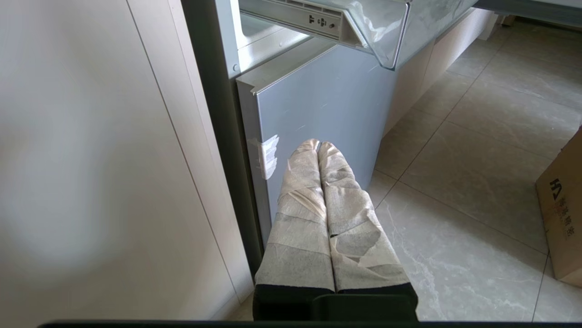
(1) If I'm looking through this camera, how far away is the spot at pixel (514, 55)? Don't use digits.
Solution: two hundred twenty-two centimetres
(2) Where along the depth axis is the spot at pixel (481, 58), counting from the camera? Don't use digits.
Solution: two hundred eighteen centimetres
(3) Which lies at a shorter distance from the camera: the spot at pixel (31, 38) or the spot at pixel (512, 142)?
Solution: the spot at pixel (31, 38)
